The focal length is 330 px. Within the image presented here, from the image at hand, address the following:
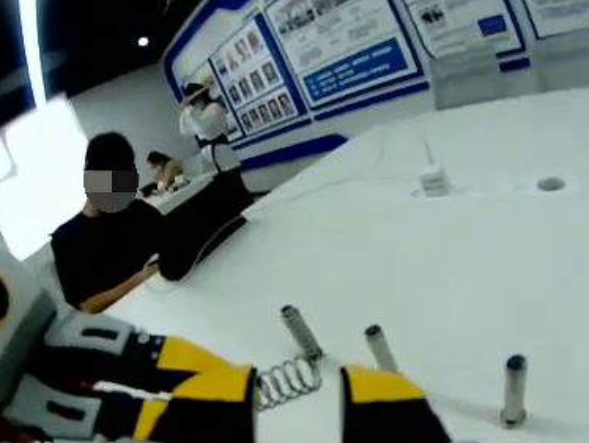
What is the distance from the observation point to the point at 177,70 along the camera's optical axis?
4168mm

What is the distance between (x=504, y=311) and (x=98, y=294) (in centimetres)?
103.8

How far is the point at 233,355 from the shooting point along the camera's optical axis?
32.3 cm

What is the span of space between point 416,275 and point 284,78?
2.957m

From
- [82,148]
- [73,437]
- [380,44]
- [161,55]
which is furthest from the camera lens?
[161,55]

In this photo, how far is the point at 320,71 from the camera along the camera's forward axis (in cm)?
258.4

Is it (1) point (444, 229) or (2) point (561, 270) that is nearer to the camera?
(2) point (561, 270)

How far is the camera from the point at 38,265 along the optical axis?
343.3 centimetres

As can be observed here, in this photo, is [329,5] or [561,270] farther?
[329,5]

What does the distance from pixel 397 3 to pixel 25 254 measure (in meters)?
4.934

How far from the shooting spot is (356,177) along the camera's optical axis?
2.258 feet

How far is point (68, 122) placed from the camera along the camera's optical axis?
143.97 inches

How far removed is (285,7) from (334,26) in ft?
1.726

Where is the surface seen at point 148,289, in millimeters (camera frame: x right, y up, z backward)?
(-298, -140, -622)

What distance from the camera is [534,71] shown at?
0.683 meters

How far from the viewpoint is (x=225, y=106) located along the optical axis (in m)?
3.824

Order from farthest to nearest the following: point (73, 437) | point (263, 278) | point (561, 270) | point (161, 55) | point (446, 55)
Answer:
point (161, 55), point (446, 55), point (263, 278), point (561, 270), point (73, 437)

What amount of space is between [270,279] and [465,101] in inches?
69.11

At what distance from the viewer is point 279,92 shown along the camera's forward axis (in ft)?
10.057

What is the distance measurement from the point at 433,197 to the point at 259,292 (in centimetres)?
27.7

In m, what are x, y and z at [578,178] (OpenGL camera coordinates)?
(0.354, 0.050, -0.297)

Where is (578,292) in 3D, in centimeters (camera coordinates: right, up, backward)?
(22.0, -5.7, -18.2)

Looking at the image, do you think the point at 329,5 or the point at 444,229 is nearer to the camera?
the point at 444,229
